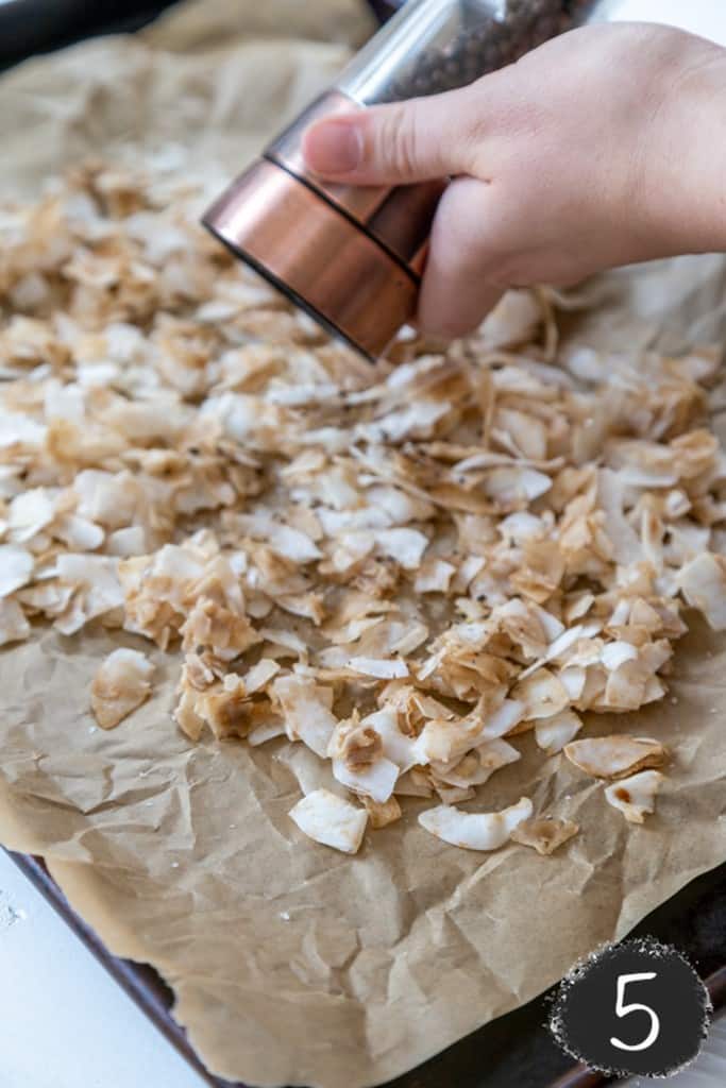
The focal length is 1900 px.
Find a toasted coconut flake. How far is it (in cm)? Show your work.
Location: (474, 825)
Endpoints: (422, 827), (528, 818)
Apparent size = √((528 − 422)² + (827 − 818)²) = 106 px
Real size ≈ 3.0 cm
Distance = focal length × real size / apparent size = 1900 × 3.0 / 106 = 53.8 cm
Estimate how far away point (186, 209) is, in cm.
74.5
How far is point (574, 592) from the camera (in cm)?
60.6
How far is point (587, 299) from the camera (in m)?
0.721
